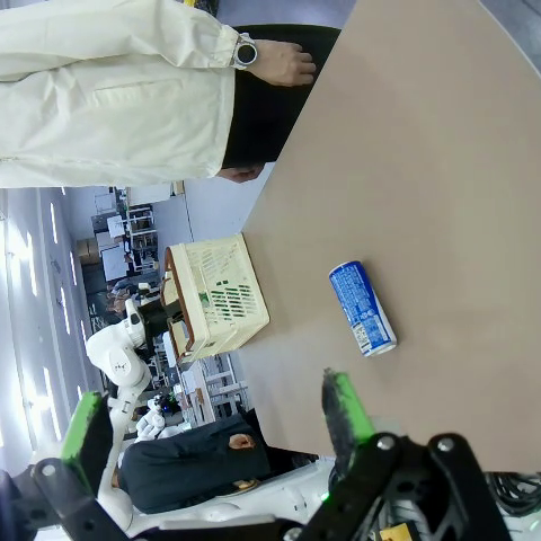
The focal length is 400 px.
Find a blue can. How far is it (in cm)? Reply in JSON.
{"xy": [370, 326], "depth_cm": 52.3}
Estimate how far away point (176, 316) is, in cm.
109.5
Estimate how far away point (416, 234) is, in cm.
45.3
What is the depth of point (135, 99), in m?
0.632
